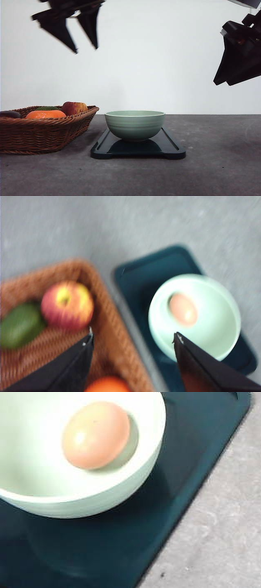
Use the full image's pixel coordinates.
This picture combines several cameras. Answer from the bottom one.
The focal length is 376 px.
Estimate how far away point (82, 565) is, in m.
0.261
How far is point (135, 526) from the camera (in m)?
0.275
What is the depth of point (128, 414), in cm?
27.9
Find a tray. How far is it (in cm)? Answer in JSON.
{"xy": [189, 424], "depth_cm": 32.2}
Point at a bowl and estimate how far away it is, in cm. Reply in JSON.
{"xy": [22, 476], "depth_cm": 27.0}
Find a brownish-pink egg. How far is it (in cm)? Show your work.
Pixel: (96, 434)
Edge pixels: (69, 461), (122, 409)
Apparent size = √((122 - 69)² + (461 - 409)²) = 74 px
Real size ≈ 5.5 cm
Depth = focal length · real size / apparent size = 376 · 5.5 / 74 = 27.9 cm
